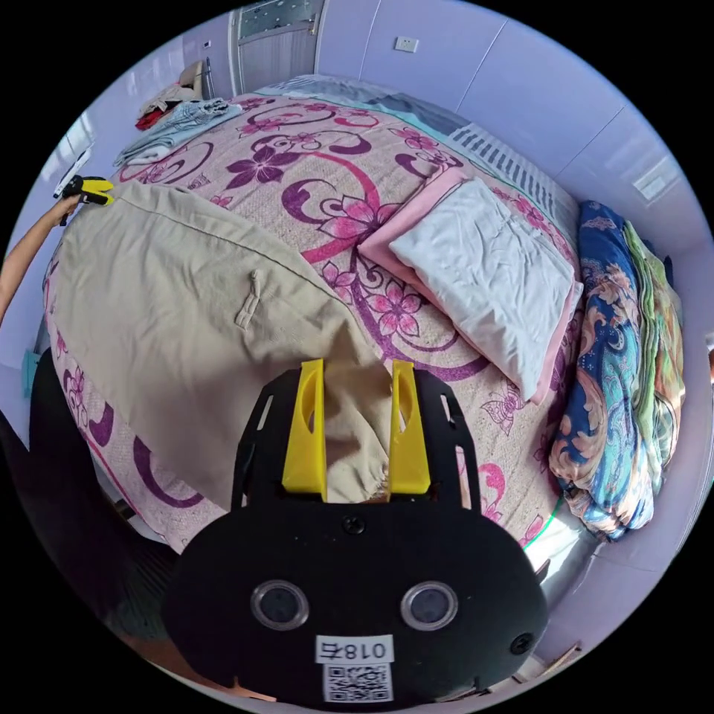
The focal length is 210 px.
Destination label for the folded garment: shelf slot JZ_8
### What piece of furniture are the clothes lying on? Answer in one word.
Bed

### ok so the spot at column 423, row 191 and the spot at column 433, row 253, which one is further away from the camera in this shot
That's the spot at column 423, row 191.

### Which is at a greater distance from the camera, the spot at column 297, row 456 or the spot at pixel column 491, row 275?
The farther one is the spot at pixel column 491, row 275.

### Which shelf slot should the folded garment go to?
Shelf slot JZ_8

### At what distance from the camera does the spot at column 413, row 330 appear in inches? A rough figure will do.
Estimated at 10 in.

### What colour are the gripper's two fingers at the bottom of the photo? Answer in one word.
Yellow

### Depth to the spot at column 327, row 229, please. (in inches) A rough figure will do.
I'd estimate 10 in.

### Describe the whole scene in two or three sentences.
A black gripper with yellow fingers is over a beige garment spread out on a floral-patterned cover, and a person's arm at the left holds another gripper at the garment's far end. Folded white and pink fabric lies nearby, with a bundle of blue patterned bedding to the right and more folded clothes at the back. The walls are pale purple, and there is a door in the background.

